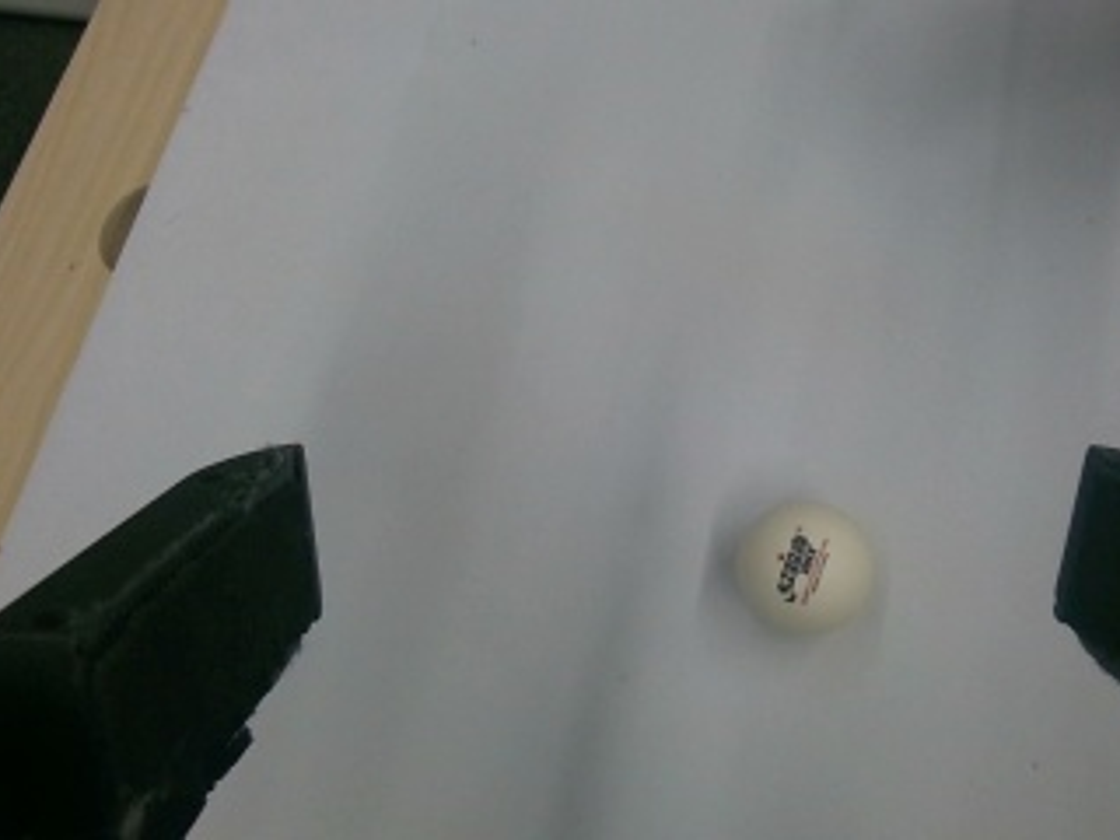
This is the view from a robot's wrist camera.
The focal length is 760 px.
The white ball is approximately 3.8 cm in width.
